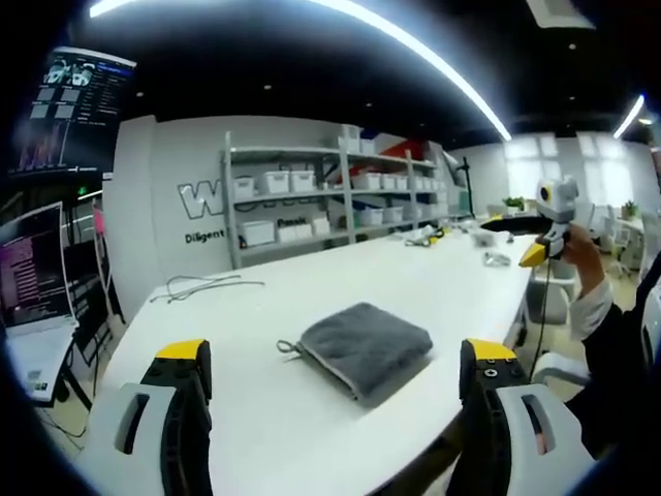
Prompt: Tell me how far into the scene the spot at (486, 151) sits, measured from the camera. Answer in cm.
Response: Around 454.2 cm.

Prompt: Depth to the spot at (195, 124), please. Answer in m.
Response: Around 2.203 m.

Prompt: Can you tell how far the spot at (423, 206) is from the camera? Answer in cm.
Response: Around 430.3 cm.

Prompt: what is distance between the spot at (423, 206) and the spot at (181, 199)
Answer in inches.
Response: Around 170.8 in.

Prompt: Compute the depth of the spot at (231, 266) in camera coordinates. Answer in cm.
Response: Around 269.3 cm.

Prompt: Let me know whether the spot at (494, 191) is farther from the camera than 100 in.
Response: Yes.

